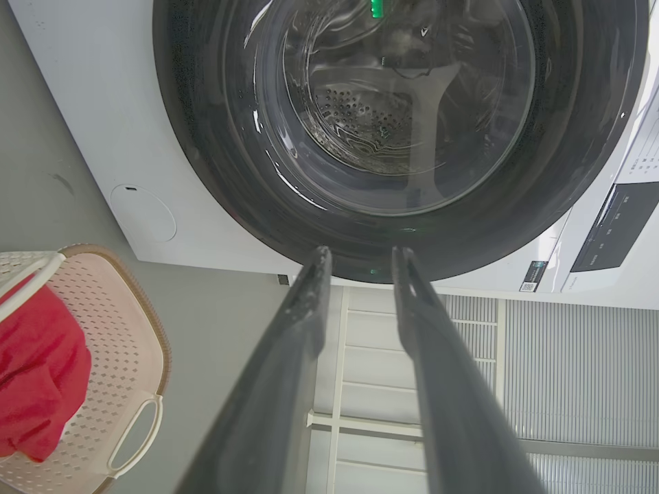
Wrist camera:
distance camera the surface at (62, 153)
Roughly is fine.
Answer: About 21 in.
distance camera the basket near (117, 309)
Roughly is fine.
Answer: About 21 in.
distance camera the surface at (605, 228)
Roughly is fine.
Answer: About 17 in.
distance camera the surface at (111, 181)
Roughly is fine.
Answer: About 23 in.
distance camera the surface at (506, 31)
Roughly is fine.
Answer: About 13 in.
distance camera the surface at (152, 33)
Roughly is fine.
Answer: About 17 in.
